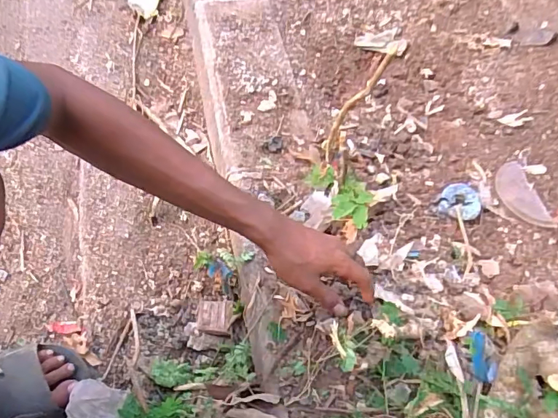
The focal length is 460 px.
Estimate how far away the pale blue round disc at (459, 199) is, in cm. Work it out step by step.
Endpoints: (436, 203), (482, 203)
True span ~ 6.5 cm
Span in the image = 482 - 436 = 46 px
Distance = focal length * true span / span in the image = 460 * 6.5 / 46 = 65.0 cm
